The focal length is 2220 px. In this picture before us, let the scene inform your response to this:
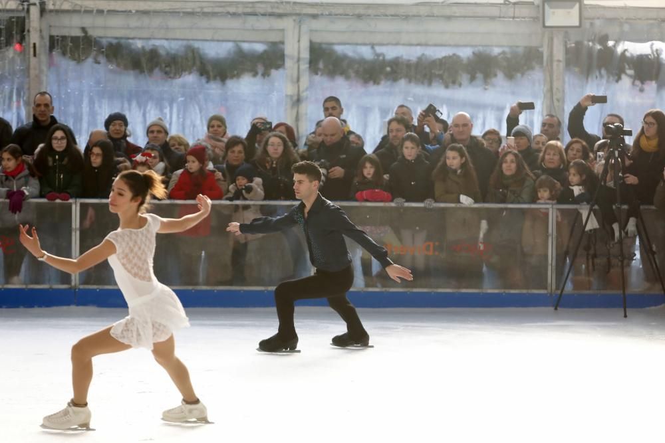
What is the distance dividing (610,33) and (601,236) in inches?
239

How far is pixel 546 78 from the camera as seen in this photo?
80.9 feet

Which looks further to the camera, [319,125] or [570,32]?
[570,32]

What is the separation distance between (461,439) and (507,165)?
11.2 m

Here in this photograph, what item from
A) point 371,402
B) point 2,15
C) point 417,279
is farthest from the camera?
point 2,15

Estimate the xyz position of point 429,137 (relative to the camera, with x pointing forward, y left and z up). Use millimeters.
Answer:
(21094, -920, 803)

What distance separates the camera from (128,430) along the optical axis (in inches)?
340

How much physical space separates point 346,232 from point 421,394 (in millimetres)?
2962

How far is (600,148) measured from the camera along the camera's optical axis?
20187mm

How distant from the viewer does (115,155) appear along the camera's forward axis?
19.8 meters

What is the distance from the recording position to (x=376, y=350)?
14.0 metres

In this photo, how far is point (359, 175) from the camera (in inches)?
760

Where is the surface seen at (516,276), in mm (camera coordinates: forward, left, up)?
(19219, -1593, -478)

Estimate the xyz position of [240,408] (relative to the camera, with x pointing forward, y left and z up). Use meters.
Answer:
(9.66, 0.40, -0.81)

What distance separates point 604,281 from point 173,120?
679 centimetres

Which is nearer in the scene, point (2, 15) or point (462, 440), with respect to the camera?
point (462, 440)

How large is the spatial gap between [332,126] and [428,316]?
2.29 metres

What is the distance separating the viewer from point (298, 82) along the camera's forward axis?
24.7 meters

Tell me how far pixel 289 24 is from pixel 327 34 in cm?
47

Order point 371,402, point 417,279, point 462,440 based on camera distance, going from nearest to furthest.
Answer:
1. point 462,440
2. point 371,402
3. point 417,279

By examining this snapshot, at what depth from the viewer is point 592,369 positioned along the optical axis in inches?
489

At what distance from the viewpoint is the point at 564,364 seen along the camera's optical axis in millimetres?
12820

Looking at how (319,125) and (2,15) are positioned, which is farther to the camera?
(2,15)
